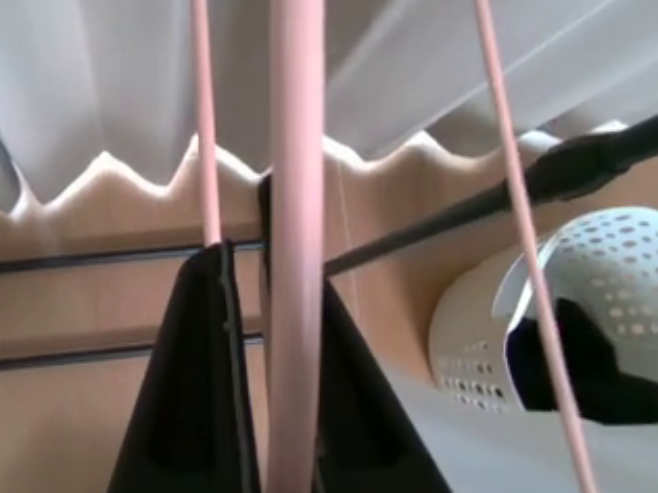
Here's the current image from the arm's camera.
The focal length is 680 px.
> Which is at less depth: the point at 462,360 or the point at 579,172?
point at 579,172
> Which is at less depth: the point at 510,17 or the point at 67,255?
point at 510,17
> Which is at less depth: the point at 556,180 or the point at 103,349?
point at 556,180
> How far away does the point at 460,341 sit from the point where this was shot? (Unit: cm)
112.9
